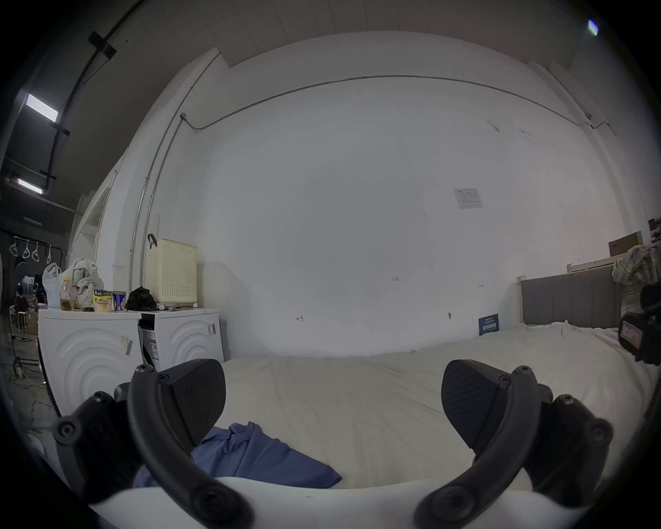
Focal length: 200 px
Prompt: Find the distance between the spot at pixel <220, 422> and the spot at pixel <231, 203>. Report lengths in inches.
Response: about 62.4 in

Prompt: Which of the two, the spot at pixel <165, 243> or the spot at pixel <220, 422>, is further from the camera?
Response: the spot at pixel <165, 243>

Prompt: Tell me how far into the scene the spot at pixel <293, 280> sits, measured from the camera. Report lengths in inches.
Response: about 51.3 in

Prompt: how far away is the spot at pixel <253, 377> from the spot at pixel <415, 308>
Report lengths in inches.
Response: about 39.1 in

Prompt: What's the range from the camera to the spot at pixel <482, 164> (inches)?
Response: about 46.0 in

